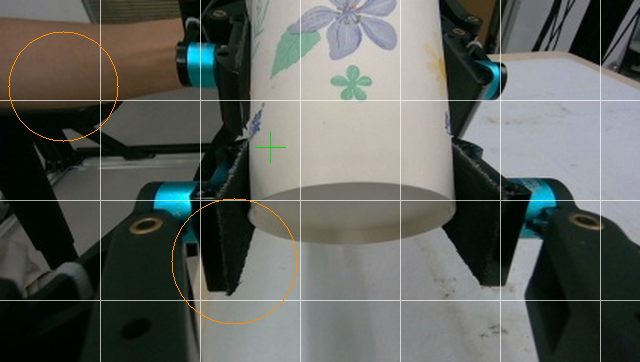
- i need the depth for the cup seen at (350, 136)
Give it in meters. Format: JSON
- {"estimate_m": 0.075}
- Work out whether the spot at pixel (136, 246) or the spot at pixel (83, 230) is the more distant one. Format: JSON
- {"estimate": "spot at pixel (83, 230)"}
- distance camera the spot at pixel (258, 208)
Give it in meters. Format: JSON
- {"estimate_m": 0.088}
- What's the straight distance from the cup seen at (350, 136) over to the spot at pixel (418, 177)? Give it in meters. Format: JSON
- {"estimate_m": 0.019}
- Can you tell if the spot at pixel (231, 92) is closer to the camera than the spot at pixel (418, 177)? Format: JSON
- {"estimate": false}
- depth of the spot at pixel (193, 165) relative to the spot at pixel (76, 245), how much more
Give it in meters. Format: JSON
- {"estimate_m": 0.355}
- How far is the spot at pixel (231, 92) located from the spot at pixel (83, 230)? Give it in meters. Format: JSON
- {"estimate_m": 1.355}
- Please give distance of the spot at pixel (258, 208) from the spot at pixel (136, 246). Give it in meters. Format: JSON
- {"estimate_m": 0.032}
